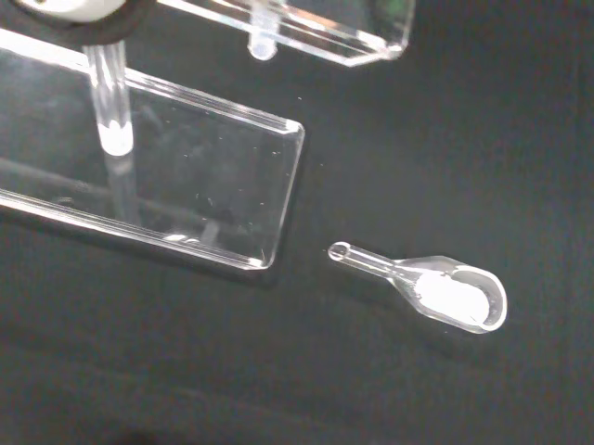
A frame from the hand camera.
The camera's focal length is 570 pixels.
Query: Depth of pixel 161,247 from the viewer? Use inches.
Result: Approximately 11.9 inches.
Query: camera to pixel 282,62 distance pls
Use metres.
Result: 0.357 metres from the camera.
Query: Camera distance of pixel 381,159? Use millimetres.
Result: It's roughly 352 millimetres from the lens.
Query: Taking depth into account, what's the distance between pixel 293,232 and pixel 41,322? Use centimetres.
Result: It's about 13.7 centimetres.
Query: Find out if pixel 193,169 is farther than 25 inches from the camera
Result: No
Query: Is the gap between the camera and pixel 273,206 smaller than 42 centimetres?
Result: Yes
